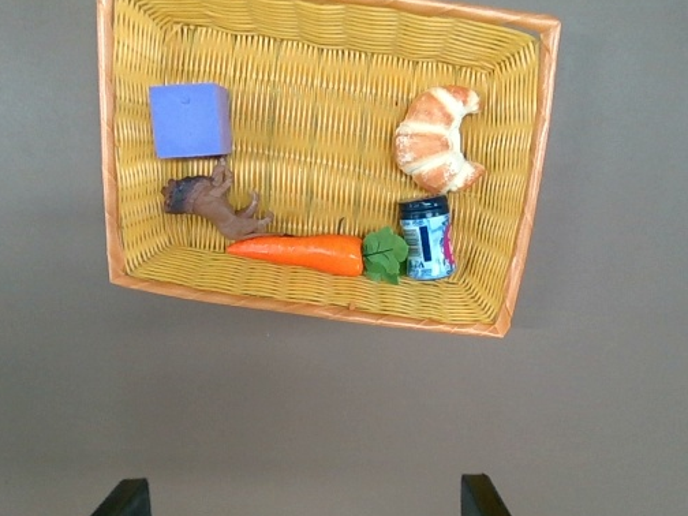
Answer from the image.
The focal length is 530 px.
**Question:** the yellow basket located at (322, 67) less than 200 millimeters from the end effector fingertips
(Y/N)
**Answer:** N.

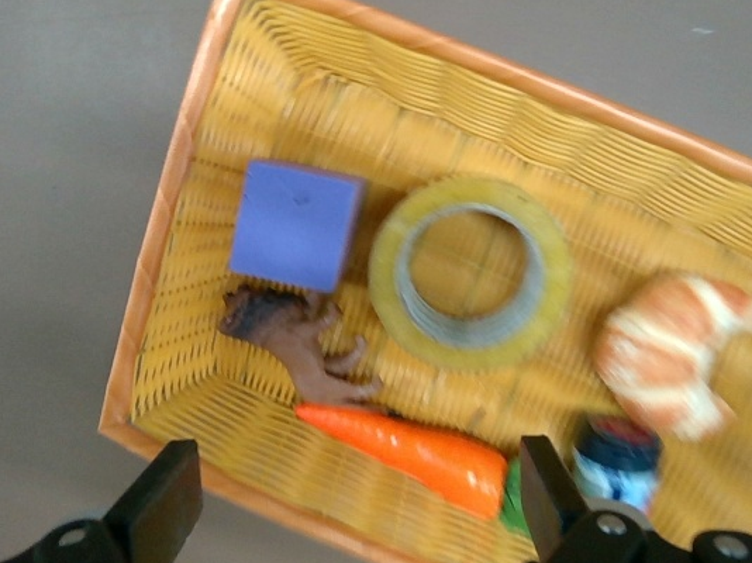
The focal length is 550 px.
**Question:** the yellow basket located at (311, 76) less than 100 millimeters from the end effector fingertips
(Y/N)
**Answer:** N.

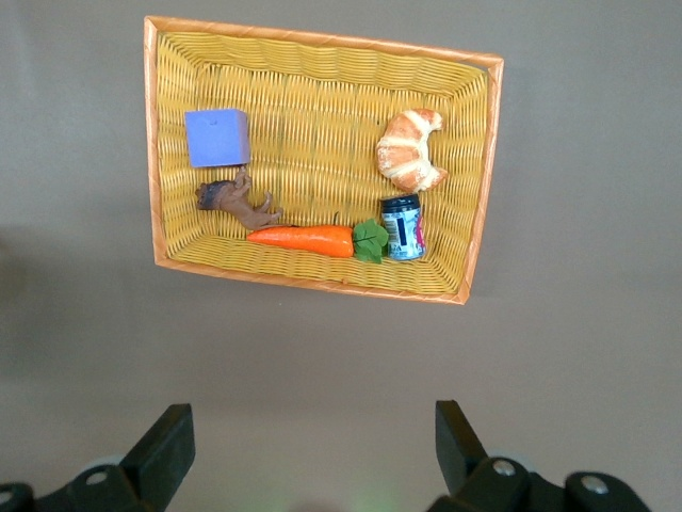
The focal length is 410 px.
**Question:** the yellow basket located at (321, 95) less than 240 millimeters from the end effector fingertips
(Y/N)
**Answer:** N.

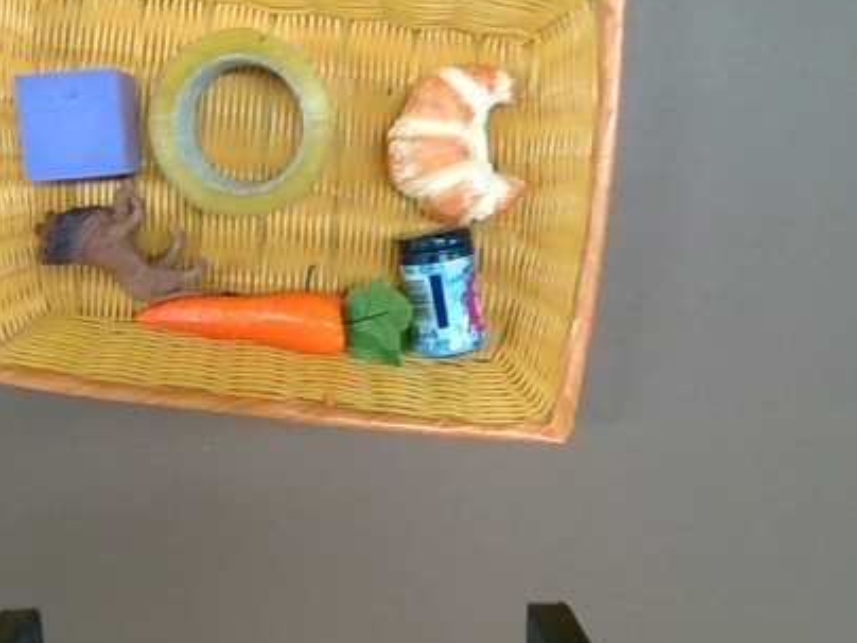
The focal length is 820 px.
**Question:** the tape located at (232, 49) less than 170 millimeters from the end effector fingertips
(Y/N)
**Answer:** N.

